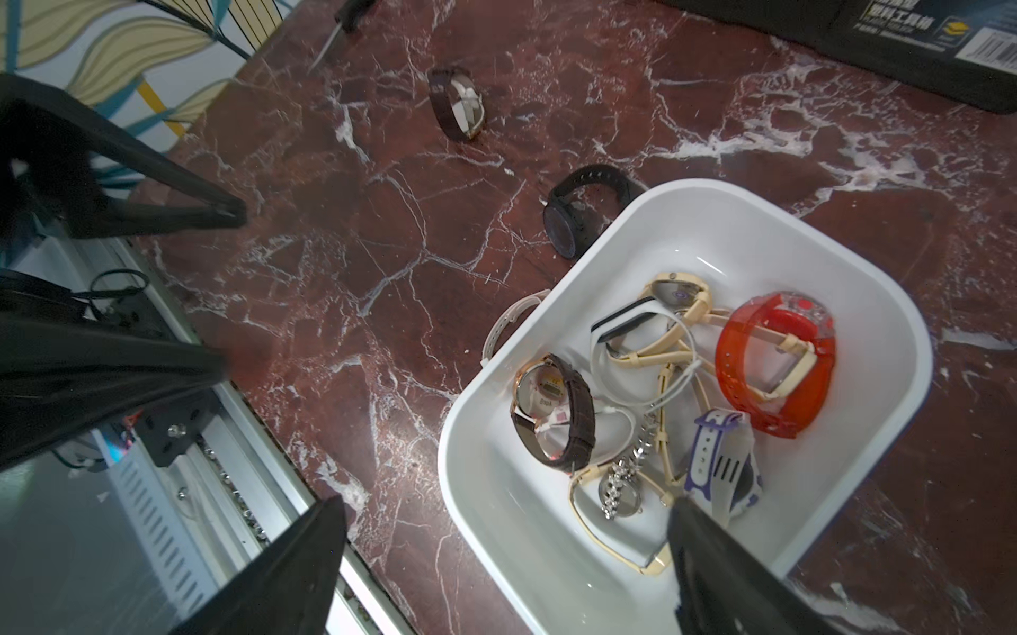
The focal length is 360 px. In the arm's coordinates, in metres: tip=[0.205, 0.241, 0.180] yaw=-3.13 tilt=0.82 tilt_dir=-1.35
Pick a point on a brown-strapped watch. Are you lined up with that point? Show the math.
Brown-strapped watch: pixel (555, 418)
Where the gripper would land if lowered vertically: (551, 473)
Offset right in the image ≈ 0.005 m
Offset up in the image ≈ 0.033 m
Image right, in the arm's axes = (cos(yaw), sin(yaw)) = (cos(-3.13), sin(-3.13)) = (-1.000, -0.012)
Image up, in the arm's axes = (-sin(yaw), cos(yaw)) = (0.012, -1.000)
Move = offset right × image right + offset up × image up = 0.005 × (-1.000, -0.012) + 0.033 × (0.012, -1.000) = (-0.005, -0.033) m
Goal = tip + move = (0.205, 0.241) + (-0.005, -0.033) = (0.200, 0.208) m
Distance to move = √((-0.005)² + (-0.033)²) = 0.033 m
Lined up (within 0.02 m)? 0.033 ≥ 0.02, so no
